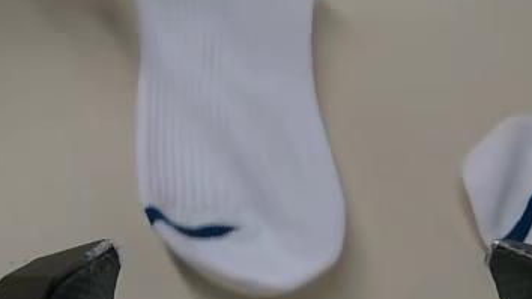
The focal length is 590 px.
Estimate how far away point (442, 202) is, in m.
0.225
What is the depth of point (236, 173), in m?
0.222
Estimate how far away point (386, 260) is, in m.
0.207
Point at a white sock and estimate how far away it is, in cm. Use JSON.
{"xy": [239, 185], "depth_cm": 21.8}
